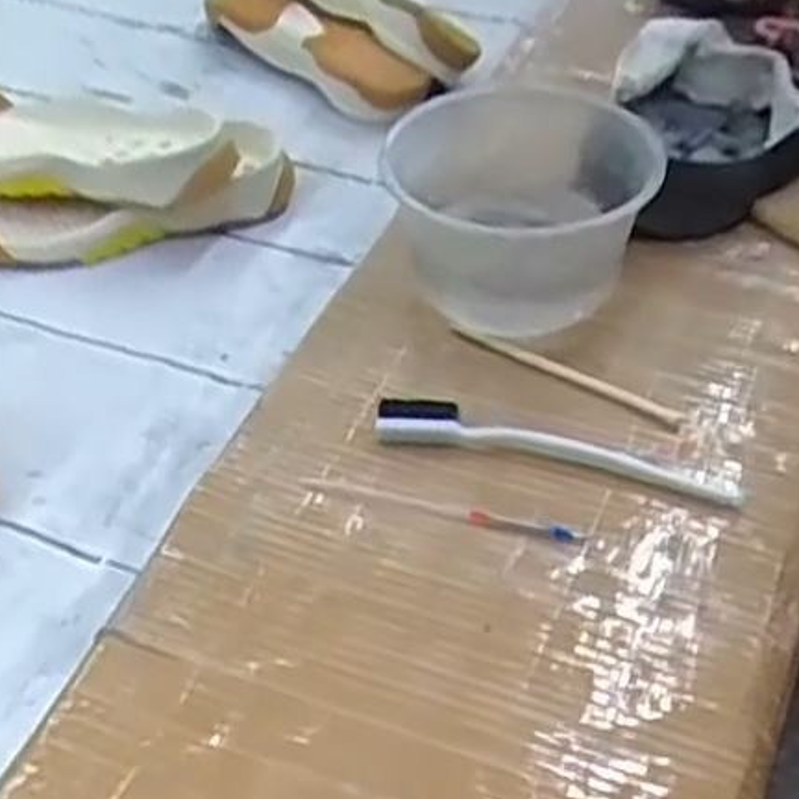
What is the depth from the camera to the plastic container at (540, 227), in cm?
61.9
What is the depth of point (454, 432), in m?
0.551
